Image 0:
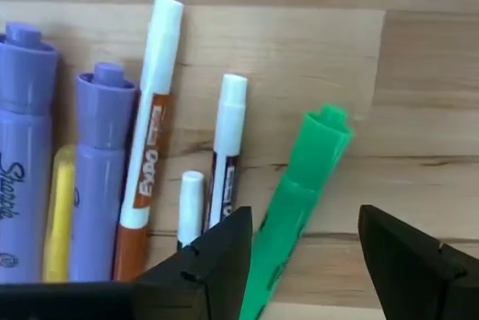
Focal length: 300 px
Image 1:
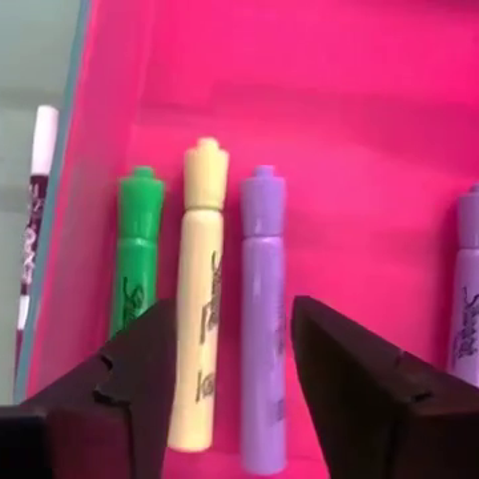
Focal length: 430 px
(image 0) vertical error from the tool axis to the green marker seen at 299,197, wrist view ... 0.5 cm up.
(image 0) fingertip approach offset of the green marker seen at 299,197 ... 0.7 cm.
